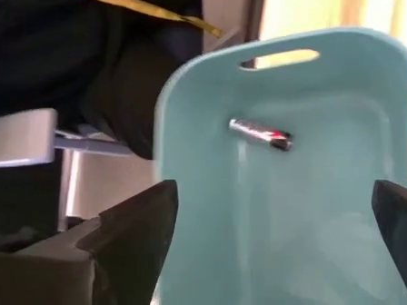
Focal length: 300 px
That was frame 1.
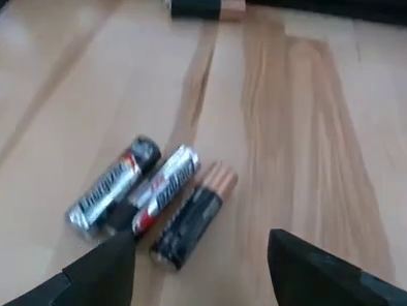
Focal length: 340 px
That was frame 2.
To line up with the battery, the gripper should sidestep left.
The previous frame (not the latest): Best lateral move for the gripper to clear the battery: left.
